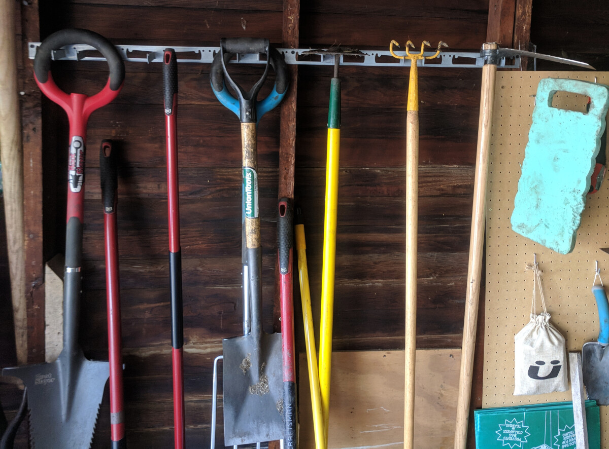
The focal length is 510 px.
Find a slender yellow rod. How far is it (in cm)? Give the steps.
Position in the image: (329, 273)
Endpoints: (326, 434), (331, 127)
Size in the image = √((331 − 326)² + (434 − 127)²) = 307 px
Actual size ≈ 76.9 cm
Depth = focal length × actual size / size in the image = 510 × 76.9 / 307 = 127.7 cm
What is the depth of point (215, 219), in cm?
135.0
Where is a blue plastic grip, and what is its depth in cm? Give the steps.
Position in the image: (259, 105)
Endpoints: (215, 97), (280, 102)
Size in the image = √((280 − 215)² + (102 − 97)²) = 65 px
Actual size ≈ 15.4 cm
Depth = focal length × actual size / size in the image = 510 × 15.4 / 65 = 120.8 cm
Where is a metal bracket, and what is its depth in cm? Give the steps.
Position in the image: (287, 53)
Endpoints: (28, 45), (517, 64)
Size in the image = √((517 − 28)² + (64 − 45)²) = 489 px
Actual size ≈ 119.0 cm
Depth = focal length × actual size / size in the image = 510 × 119.0 / 489 = 124.1 cm
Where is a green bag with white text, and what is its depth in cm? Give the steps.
Position in the image: (535, 425)
Endpoints: (476, 428), (599, 423)
Size in the image = √((599 − 476)² + (428 − 423)²) = 123 px
Actual size ≈ 34.0 cm
Depth = focal length × actual size / size in the image = 510 × 34.0 / 123 = 141.0 cm
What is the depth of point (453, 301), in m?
1.465
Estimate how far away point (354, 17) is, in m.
1.316
